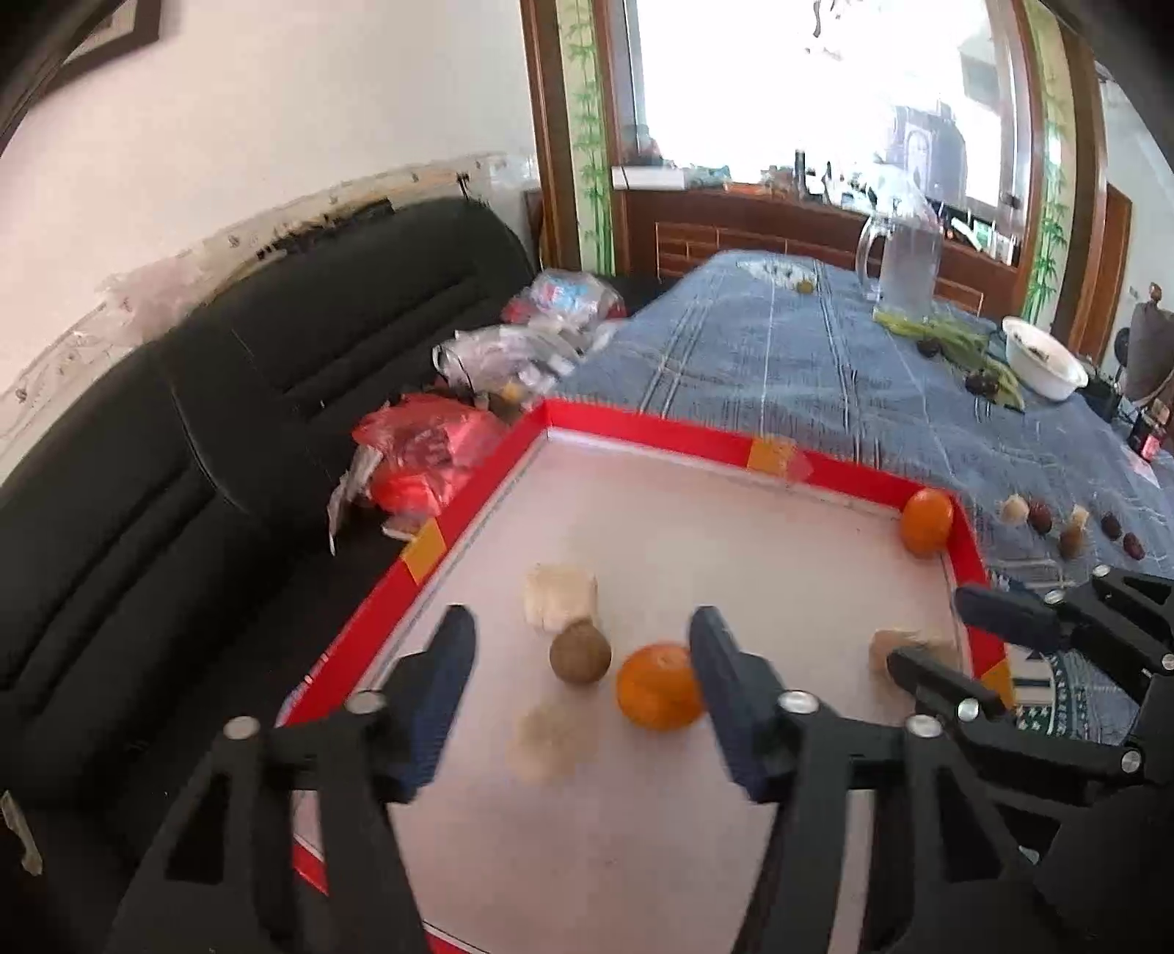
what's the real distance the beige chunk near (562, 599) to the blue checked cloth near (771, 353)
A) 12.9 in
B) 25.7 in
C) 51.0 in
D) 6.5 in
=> A) 12.9 in
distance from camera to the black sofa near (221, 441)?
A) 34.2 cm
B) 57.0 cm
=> B) 57.0 cm
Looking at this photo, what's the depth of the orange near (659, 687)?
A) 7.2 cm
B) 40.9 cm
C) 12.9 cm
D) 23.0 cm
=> C) 12.9 cm
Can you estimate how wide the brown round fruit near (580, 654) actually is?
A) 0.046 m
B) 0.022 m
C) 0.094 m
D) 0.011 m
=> B) 0.022 m
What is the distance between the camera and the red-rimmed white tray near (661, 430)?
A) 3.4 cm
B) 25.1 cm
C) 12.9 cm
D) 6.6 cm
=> B) 25.1 cm
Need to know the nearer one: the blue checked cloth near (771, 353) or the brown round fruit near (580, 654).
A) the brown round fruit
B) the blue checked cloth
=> A) the brown round fruit
